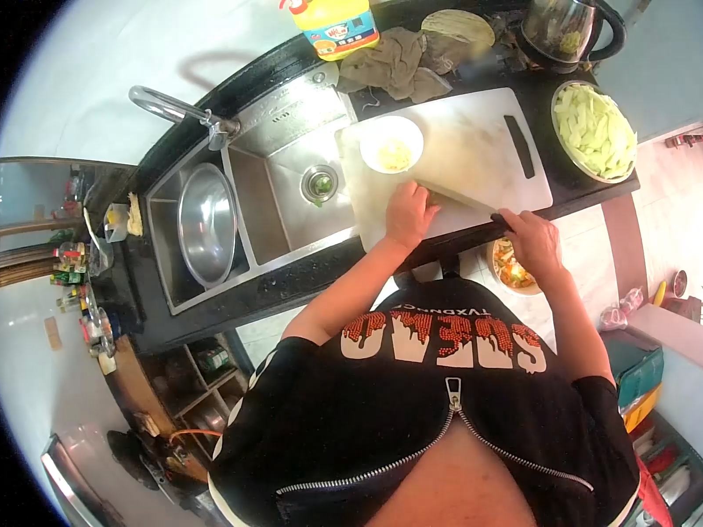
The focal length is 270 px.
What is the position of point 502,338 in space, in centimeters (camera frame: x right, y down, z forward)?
(14.8, 7.6, 23.3)

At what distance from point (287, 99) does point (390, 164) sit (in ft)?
1.137

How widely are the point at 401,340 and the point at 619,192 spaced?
1.997 feet

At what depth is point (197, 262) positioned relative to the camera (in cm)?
80.5

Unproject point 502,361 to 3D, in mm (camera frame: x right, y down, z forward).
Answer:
(137, 92, 211)

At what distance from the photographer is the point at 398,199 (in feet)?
1.480

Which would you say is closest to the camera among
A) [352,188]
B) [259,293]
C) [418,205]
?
[418,205]

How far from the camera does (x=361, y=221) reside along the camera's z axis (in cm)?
53.2

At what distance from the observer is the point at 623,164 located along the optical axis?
0.295m

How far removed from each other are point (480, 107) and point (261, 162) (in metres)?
0.644

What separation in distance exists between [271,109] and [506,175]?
56.6 centimetres

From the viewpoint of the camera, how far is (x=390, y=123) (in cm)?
45.4

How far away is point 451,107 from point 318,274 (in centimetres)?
45.0

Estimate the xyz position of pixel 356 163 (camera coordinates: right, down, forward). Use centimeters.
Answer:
(0.6, -20.2, 52.2)

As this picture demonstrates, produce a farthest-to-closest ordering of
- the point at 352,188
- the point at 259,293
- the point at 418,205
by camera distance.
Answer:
the point at 259,293, the point at 352,188, the point at 418,205

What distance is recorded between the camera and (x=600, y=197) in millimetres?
385

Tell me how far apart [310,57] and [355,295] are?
57.5 cm

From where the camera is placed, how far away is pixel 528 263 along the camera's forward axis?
347 millimetres

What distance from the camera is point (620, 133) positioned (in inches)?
10.56

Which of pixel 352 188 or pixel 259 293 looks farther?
pixel 259 293

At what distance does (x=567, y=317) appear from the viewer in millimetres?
293
